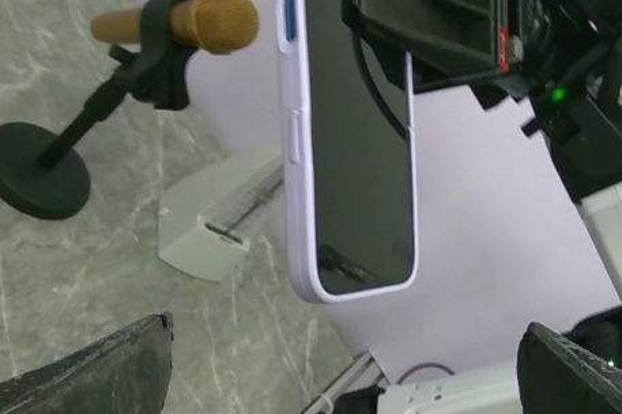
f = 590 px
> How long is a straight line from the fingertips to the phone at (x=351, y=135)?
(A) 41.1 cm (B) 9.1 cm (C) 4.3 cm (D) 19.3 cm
(B) 9.1 cm
